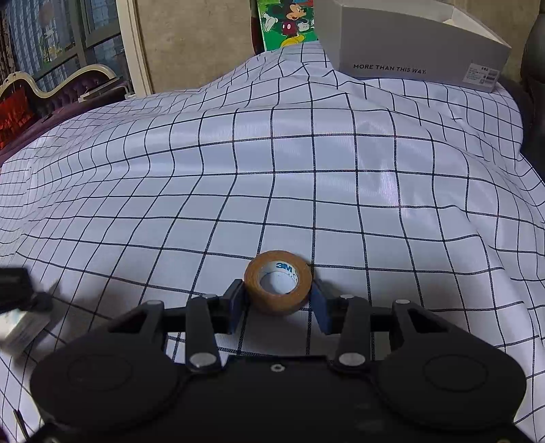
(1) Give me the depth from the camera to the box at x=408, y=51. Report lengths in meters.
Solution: 0.265 m
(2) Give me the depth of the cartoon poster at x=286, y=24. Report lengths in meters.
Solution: 0.491 m
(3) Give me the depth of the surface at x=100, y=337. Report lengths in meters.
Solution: 0.055 m
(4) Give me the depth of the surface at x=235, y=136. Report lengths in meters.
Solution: 0.243 m
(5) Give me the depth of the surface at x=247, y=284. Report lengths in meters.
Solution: 0.135 m
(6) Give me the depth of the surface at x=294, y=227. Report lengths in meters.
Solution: 0.201 m
